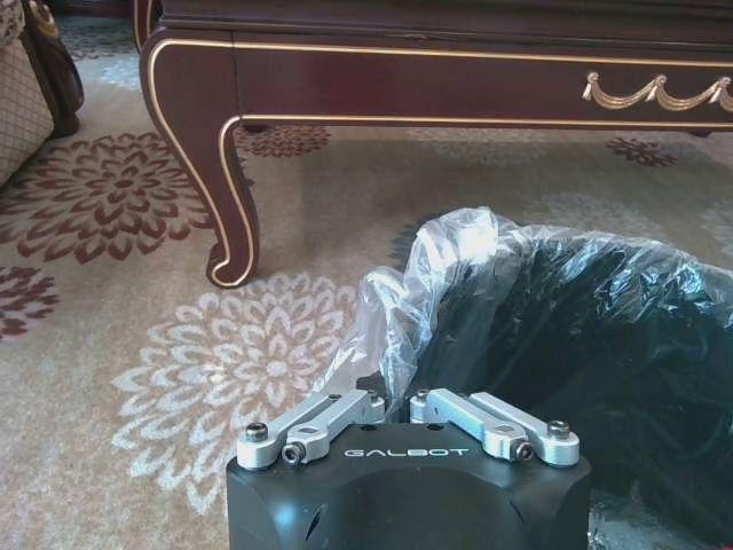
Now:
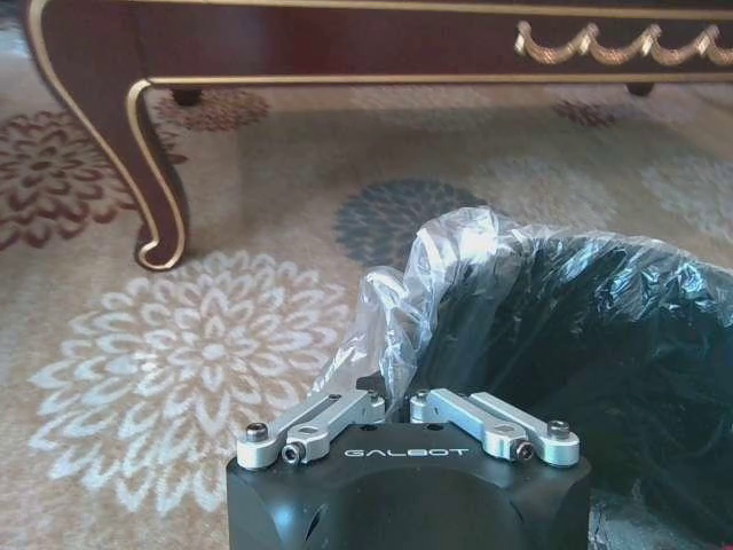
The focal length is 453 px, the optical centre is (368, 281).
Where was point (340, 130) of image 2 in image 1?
[397, 160]
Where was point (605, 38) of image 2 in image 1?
[674, 87]
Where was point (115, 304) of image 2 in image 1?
[187, 316]
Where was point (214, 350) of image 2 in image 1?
[277, 367]
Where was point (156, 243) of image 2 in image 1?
[227, 261]
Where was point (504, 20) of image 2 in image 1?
[572, 69]
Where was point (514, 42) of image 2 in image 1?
[582, 91]
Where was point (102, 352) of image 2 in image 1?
[175, 361]
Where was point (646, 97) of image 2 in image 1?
[706, 138]
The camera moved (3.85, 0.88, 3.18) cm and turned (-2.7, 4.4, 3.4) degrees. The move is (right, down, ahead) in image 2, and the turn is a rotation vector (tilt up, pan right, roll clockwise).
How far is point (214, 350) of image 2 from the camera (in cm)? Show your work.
Match in image 1: (277, 367)
Lens distortion: small
Corrected for the turn = (277, 367) rotated by (2.7, -4.4, -3.4) degrees = (246, 353)
Disparity in x = 246 - 214 = 32 px
Pixels from centre = 246 - 368 = -122 px
Depth = (focal length * move right - pixels from centre * move ahead) / disparity = (453 * 3.85 - (-122) * 3.18) / 32 = (1744.05 - (-387.96)) / 32 = 2132.01 / 32 = 66.6 cm
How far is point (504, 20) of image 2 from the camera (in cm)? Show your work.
Match in image 1: (572, 69)
Lens distortion: small
Corrected for the turn = (572, 69) rotated by (2.7, -4.4, -3.4) degrees = (522, 39)
Disparity in y = 39 - 20 = 19 px
Pixels from centre = 39 - 281 = -242 px
Depth = (focal length * move down - pixels from centre * move ahead) / disparity = (453 * 0.88 - (-242) * 3.18) / 19 = (398.64 - (-769.56)) / 19 = 1168.2 / 19 = 61.5 cm
